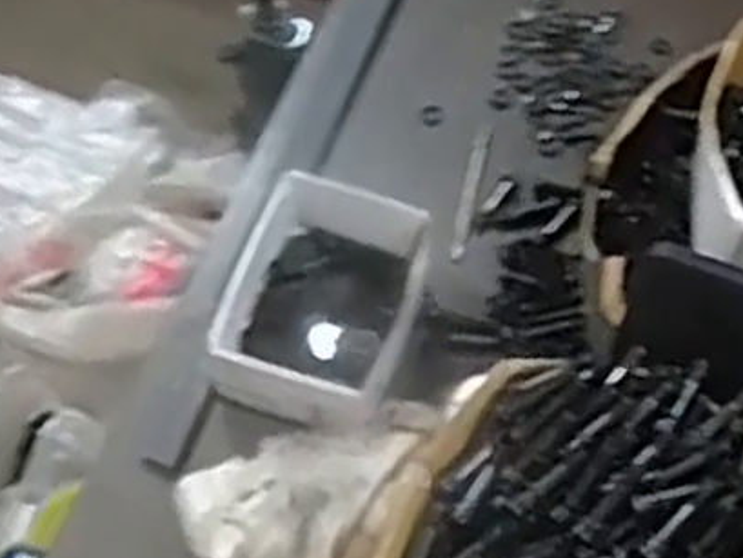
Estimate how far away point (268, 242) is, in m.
0.703
